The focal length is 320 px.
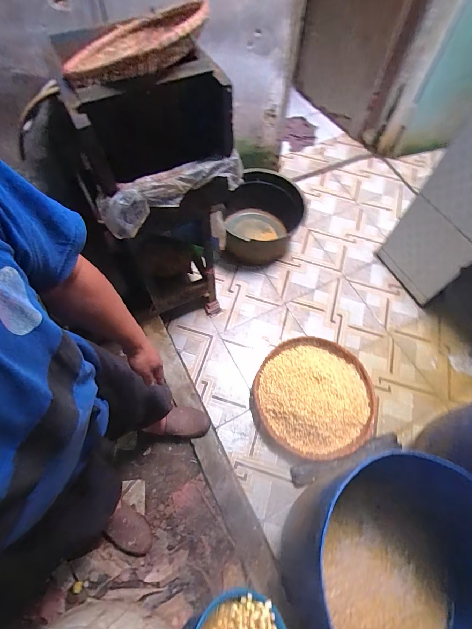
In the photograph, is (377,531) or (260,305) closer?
(377,531)

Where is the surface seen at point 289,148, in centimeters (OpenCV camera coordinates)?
(36.5, -112.8, 214.7)

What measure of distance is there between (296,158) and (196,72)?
1601 mm

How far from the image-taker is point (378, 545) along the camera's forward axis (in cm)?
113.9

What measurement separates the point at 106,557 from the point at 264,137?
1.970m

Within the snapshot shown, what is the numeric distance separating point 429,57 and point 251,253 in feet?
4.690

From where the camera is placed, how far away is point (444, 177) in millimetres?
1333

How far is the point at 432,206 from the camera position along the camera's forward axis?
1.430 m

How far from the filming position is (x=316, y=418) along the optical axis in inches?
52.23

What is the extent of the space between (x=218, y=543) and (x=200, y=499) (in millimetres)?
148

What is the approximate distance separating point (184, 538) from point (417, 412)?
1.164 m

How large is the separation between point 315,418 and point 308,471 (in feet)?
0.723

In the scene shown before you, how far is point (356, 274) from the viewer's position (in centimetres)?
183.8

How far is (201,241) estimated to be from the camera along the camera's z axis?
120.2cm

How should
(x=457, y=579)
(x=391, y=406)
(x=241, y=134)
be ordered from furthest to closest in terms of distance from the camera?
(x=241, y=134), (x=391, y=406), (x=457, y=579)

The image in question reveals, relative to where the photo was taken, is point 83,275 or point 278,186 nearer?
point 83,275

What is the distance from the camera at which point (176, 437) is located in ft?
4.076

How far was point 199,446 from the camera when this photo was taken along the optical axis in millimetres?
1247

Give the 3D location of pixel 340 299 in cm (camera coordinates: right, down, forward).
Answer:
(57.9, -8.2, 176.0)

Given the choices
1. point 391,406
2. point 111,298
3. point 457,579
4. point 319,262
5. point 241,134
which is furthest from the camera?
point 319,262

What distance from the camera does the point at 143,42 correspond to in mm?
856

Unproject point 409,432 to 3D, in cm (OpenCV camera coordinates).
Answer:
(79.4, 53.9, 145.1)

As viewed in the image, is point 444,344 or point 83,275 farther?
point 444,344
